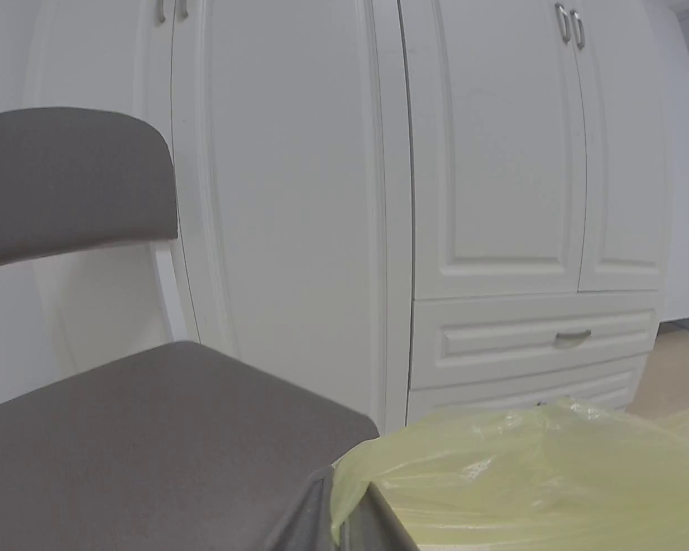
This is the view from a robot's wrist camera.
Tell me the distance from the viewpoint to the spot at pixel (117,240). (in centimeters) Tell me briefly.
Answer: Depth: 34.0 cm.
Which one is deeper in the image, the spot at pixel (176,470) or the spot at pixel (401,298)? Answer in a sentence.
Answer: The farther one is the spot at pixel (401,298).
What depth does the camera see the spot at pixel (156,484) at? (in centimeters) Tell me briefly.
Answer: Around 12.8 cm.
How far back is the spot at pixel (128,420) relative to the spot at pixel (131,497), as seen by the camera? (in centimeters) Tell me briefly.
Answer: By about 7.8 cm.
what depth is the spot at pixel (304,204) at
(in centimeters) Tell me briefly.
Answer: Roughly 47.5 cm.
